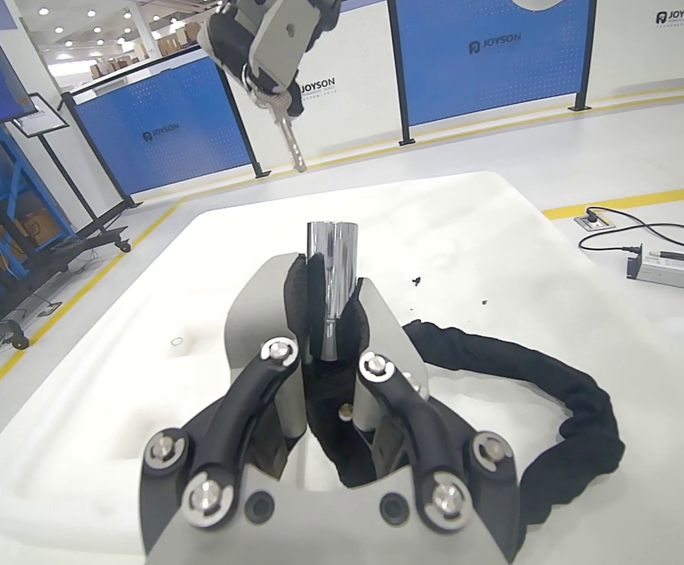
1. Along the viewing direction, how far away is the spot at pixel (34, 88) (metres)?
That's 2.314 m.
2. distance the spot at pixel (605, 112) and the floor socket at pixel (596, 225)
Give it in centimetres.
Estimated: 183.2 cm.
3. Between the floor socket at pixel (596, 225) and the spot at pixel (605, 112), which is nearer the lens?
The floor socket at pixel (596, 225) is the nearer one.
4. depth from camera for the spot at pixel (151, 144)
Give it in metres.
That's 2.910 m.
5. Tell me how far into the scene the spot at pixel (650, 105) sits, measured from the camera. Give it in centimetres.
Approximately 235.6 cm.
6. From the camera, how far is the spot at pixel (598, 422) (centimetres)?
I'd estimate 18.4 cm.
